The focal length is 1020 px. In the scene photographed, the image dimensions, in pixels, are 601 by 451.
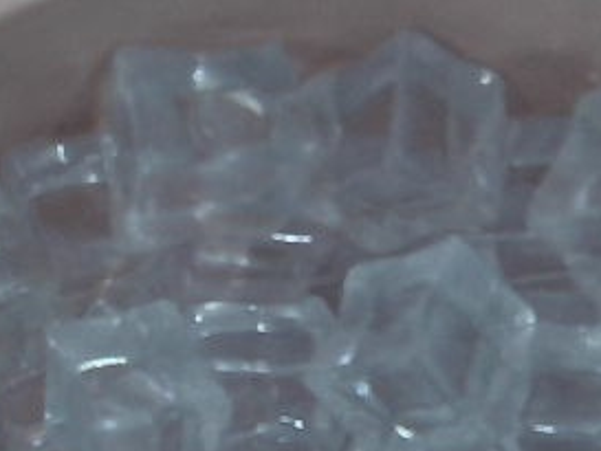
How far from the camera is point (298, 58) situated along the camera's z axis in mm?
136

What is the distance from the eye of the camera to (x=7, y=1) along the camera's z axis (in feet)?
0.36

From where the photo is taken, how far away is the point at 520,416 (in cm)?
14.6

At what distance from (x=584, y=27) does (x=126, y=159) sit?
0.195 ft

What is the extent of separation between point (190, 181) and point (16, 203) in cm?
2.4

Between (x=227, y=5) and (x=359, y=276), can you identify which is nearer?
(x=227, y=5)

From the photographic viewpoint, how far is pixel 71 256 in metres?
0.14

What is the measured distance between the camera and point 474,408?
0.14m

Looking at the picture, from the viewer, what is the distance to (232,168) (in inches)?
5.41

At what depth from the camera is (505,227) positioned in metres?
0.14

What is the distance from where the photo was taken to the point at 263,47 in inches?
5.29

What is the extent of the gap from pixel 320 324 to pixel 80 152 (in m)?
0.04

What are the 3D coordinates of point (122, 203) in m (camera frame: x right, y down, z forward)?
(-0.024, -0.003, 0.138)

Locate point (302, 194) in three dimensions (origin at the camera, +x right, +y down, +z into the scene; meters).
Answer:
(0.000, -0.004, 0.142)

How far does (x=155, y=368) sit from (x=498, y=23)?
0.214 ft

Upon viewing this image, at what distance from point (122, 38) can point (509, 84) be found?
53mm

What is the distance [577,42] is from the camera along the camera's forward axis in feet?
0.42

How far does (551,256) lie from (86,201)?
2.53 inches

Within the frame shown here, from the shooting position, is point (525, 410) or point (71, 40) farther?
point (525, 410)

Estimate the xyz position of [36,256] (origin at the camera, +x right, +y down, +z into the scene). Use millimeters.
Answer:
(-36, 4, 139)
